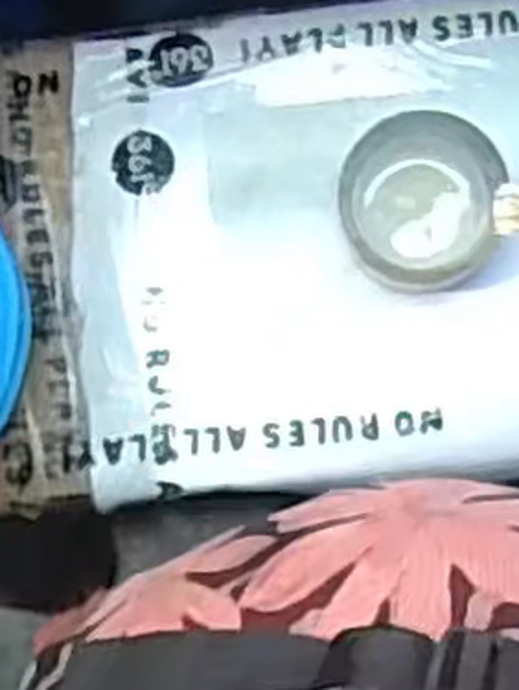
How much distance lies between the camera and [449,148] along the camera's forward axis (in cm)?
58.8

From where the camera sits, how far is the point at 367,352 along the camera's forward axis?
2.078 feet

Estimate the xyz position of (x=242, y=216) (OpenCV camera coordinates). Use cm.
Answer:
(-0.9, -6.8, 64.9)

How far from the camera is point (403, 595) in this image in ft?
1.171

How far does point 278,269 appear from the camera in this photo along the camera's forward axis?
0.645 metres

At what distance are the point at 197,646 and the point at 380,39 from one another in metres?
0.380

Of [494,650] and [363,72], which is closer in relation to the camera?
[494,650]

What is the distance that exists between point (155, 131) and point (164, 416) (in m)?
0.149

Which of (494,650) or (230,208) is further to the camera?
(230,208)

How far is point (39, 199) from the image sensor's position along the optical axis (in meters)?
0.664

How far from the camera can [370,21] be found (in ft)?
2.119

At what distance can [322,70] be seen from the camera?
648mm

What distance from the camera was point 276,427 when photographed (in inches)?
25.03

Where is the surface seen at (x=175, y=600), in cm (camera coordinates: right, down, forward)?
(-2.5, 7.9, 39.7)

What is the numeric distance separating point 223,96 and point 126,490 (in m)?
0.210

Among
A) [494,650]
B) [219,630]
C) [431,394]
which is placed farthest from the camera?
[431,394]

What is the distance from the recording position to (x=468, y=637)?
1.089ft

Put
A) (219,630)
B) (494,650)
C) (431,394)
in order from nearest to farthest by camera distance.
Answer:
(494,650), (219,630), (431,394)

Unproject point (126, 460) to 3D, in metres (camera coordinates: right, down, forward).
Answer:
(-0.067, 0.058, 0.643)

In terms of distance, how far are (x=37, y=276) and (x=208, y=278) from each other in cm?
8.9

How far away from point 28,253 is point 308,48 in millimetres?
181

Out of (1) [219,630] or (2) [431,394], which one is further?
(2) [431,394]
